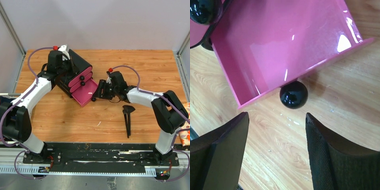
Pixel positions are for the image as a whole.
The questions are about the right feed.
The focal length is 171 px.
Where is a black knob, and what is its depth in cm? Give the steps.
Location: (293, 94)
Edge pixels: (281, 102), (306, 89)
Span in pixels = √((306 − 281)² + (102 − 89)²) = 28 px
True span ≈ 2.9 cm
Distance = focal length × true span / span in pixels = 171 × 2.9 / 28 = 17.7 cm
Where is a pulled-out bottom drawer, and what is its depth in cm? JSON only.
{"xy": [282, 43], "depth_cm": 19.9}
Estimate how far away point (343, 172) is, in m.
0.055
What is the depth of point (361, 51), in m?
0.155
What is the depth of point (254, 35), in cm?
22.1
